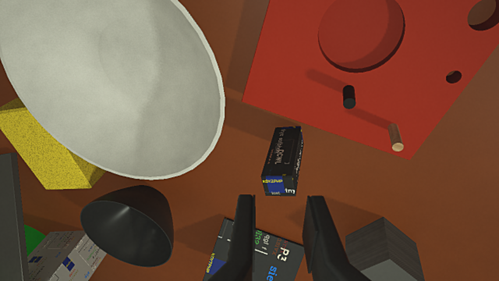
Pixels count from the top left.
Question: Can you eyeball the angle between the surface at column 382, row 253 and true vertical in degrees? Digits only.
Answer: 0

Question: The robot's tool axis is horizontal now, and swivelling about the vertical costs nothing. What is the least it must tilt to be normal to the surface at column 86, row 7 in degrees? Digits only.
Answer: 54

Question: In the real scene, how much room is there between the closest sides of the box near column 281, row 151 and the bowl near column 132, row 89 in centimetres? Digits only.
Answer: 3.7

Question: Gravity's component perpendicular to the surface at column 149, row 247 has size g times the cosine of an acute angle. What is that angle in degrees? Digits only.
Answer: 64

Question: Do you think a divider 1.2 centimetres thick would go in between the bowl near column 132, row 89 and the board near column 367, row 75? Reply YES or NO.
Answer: YES

